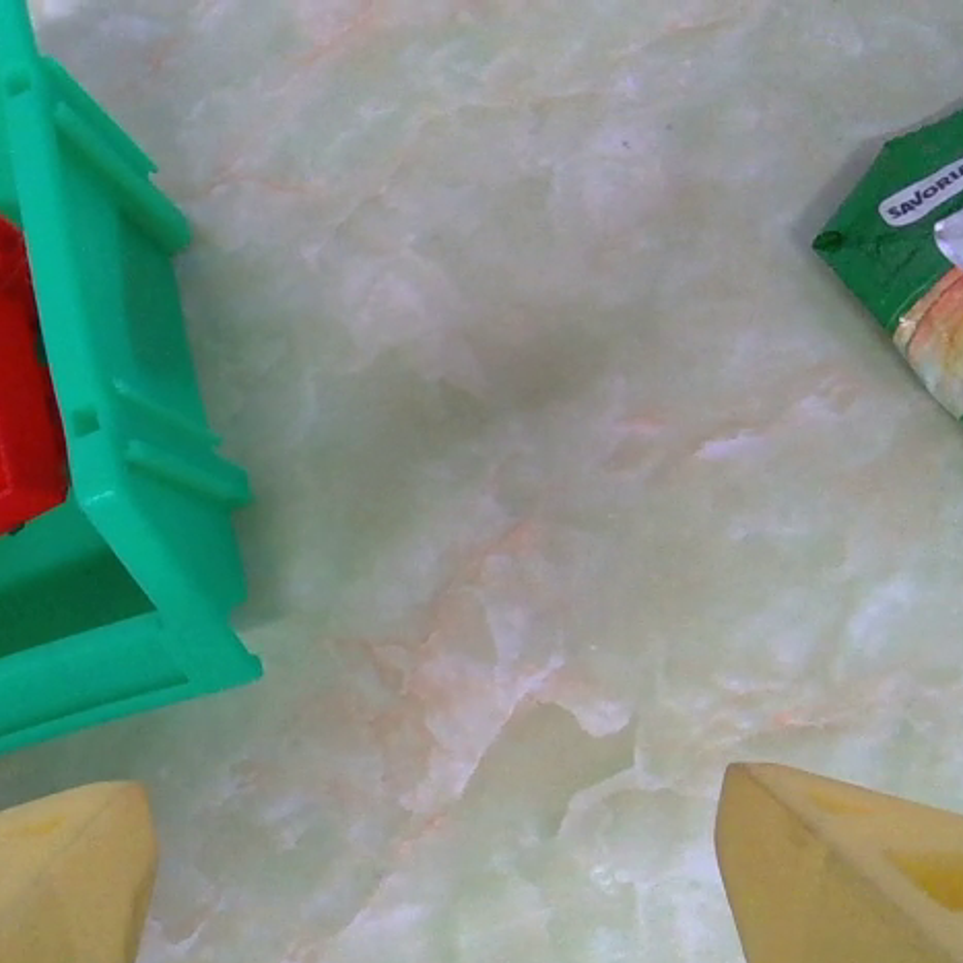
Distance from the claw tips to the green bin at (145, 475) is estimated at 112 millimeters.
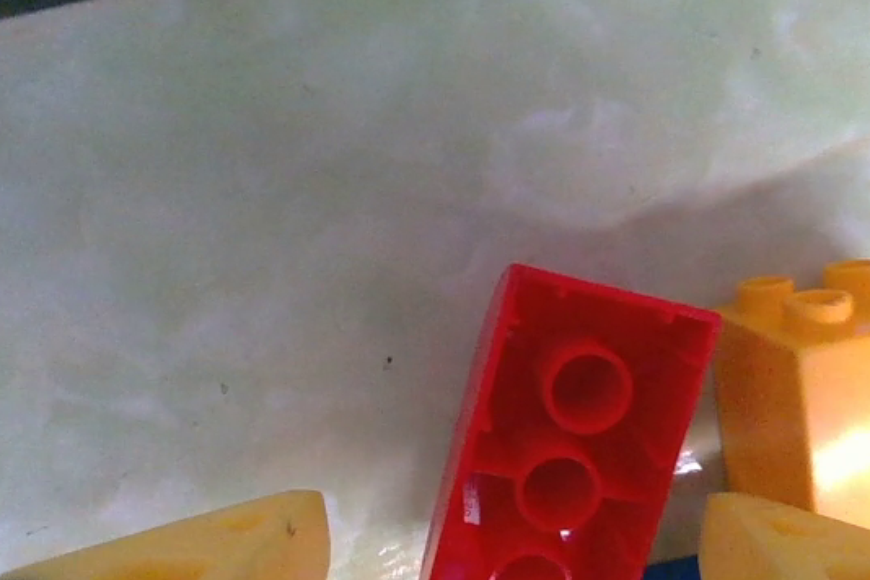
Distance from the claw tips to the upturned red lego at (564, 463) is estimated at 9 millimeters.
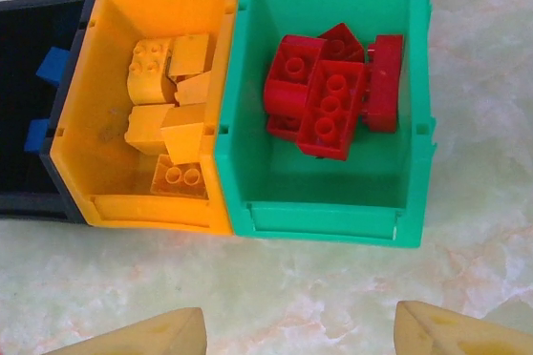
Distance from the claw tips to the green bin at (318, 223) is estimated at 142 millimeters.
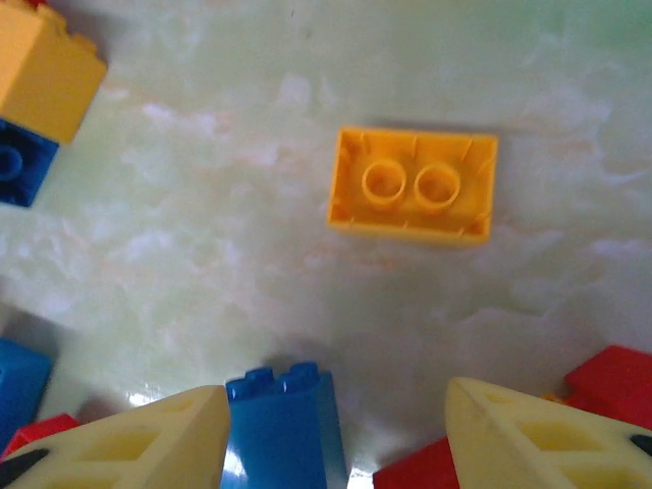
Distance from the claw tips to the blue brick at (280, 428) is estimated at 25 millimeters.
